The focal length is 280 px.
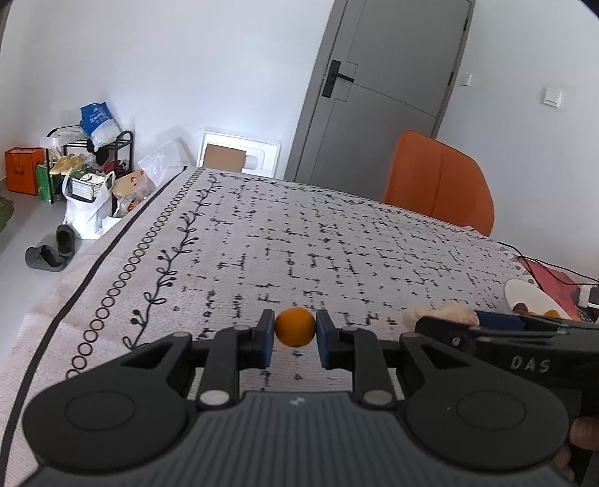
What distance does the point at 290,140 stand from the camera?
5.107ft

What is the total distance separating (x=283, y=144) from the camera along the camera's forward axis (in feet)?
5.13

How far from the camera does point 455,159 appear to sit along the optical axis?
0.77m

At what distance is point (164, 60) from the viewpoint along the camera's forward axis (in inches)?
47.21

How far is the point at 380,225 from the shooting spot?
399mm

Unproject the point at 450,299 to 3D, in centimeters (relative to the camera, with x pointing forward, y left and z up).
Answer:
(28.4, -17.8, -5.8)

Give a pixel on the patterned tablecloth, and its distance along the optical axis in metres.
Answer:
(318, 254), 0.290 metres

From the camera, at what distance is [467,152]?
4.161 ft

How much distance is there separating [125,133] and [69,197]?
52.3 centimetres

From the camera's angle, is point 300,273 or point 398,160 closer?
point 300,273

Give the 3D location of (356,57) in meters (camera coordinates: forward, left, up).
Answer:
(1.282, -0.336, 1.090)

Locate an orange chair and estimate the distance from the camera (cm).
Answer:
(438, 184), 77.0 cm

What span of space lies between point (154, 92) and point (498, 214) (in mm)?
1950

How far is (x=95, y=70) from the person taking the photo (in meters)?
1.12

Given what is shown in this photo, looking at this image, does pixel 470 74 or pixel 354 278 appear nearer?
pixel 354 278

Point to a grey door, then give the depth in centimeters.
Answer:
(382, 82), 136.9 centimeters

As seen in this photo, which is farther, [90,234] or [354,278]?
[90,234]

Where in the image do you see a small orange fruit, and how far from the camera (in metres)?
(294, 326), 0.126 metres

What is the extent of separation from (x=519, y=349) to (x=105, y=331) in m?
0.24

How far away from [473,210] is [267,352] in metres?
0.92

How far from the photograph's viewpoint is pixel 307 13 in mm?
1129
